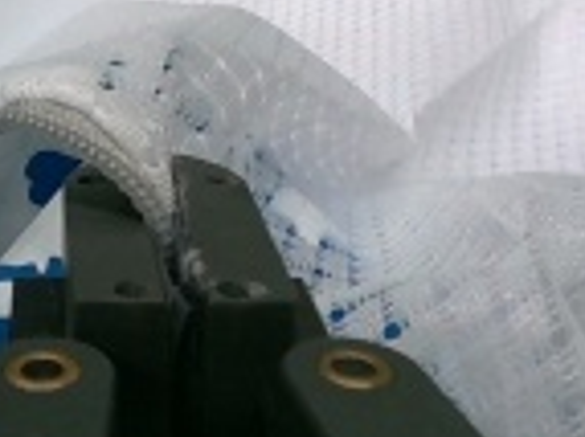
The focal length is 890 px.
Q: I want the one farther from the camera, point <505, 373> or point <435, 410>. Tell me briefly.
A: The farther one is point <505, 373>.
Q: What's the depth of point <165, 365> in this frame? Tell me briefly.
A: It's 82 mm away.
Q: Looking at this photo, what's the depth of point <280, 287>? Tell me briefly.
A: Close to 84 mm.
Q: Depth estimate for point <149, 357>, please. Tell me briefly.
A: Roughly 81 mm.
